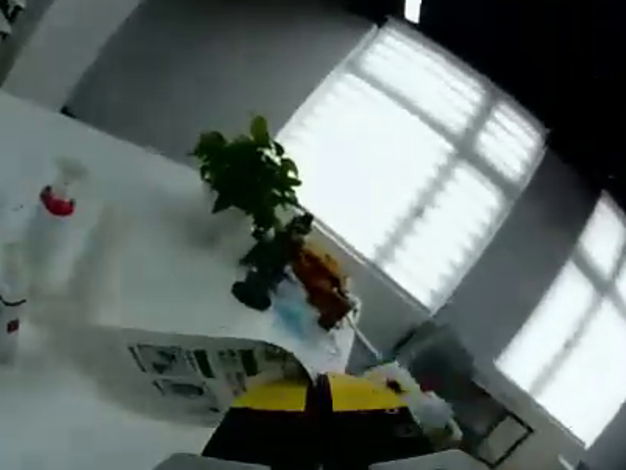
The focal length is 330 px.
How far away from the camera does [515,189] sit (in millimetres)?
2182

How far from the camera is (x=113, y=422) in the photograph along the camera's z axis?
0.816 feet

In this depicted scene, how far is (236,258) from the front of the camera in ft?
3.253

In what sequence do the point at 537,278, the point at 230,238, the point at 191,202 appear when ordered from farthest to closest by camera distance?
the point at 537,278 → the point at 191,202 → the point at 230,238

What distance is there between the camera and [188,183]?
1372 millimetres

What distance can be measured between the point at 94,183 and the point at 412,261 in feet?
6.850

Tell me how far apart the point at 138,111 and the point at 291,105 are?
57.98 inches

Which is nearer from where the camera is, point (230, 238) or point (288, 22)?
point (230, 238)

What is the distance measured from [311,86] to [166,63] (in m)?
1.453

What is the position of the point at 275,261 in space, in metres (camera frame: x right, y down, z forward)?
(-0.099, 0.071, 0.875)

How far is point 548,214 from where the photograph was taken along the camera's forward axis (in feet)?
6.868

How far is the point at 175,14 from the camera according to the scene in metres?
2.592

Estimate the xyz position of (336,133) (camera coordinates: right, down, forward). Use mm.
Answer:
(177, -762, 2406)

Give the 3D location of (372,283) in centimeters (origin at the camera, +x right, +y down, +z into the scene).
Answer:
(41.4, 33.9, 227.0)

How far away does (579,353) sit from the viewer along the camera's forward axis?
1948 millimetres

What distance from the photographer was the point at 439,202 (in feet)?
7.510

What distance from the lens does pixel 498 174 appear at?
2215 mm

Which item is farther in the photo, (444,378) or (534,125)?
(534,125)

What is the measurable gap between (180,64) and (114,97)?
79.2 centimetres

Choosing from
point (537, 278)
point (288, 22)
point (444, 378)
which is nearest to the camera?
point (444, 378)

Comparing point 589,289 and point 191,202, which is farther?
point 589,289

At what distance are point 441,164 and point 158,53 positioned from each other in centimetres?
275.1

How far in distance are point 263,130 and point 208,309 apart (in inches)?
23.90
